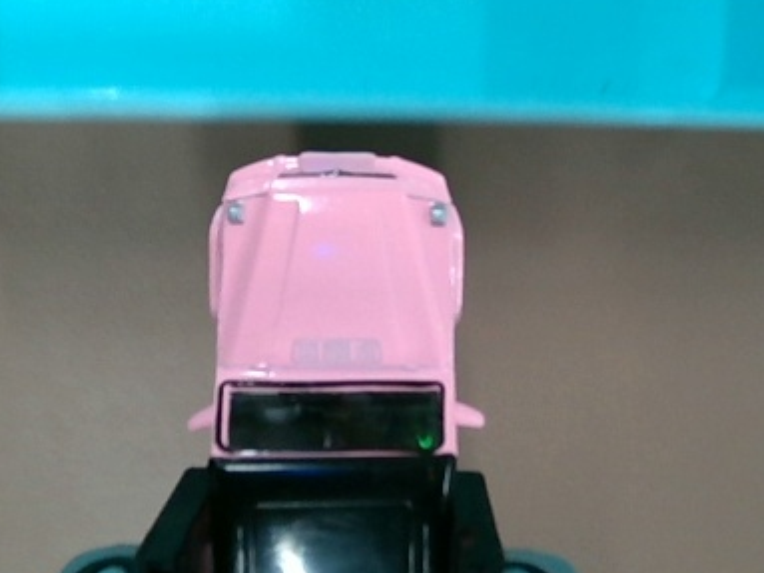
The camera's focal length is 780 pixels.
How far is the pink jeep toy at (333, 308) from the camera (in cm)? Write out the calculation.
Real size ≈ 6.2 cm
Endpoints: (331, 154), (336, 455)
Size in the image = √((336 - 331)² + (455 - 154)²) = 301 px
Distance from the camera = focal length · real size / size in the image = 780 · 6.2 / 301 = 16.1 cm
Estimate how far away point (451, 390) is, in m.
0.155
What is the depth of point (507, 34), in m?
0.306
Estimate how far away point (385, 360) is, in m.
0.157
